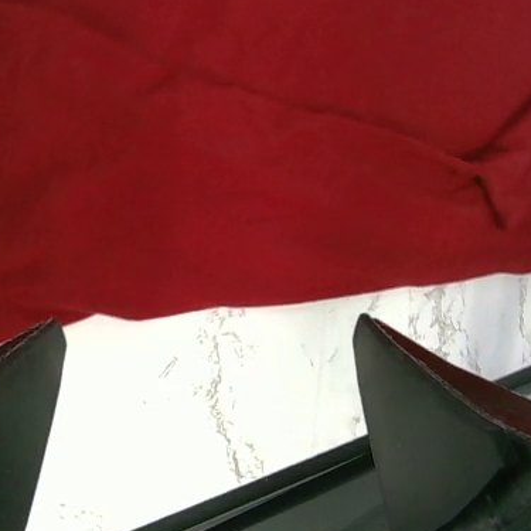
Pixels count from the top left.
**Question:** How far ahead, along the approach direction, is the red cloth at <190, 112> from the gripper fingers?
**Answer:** It's 6.5 inches.

